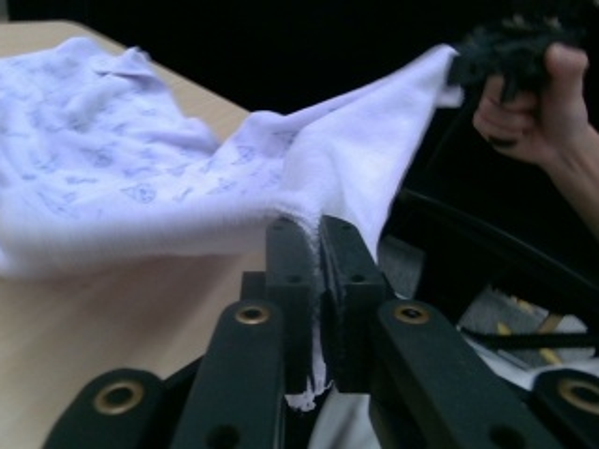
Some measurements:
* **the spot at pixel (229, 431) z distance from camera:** 48 mm.
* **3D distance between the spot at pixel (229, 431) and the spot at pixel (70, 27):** 776 mm.
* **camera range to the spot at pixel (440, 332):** 68 mm.
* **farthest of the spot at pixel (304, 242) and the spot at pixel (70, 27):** The spot at pixel (70, 27).
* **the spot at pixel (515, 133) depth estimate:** 399 mm.
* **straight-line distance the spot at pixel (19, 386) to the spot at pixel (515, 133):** 442 mm.
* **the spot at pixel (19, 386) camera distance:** 217 mm.
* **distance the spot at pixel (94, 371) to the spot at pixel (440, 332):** 238 mm.
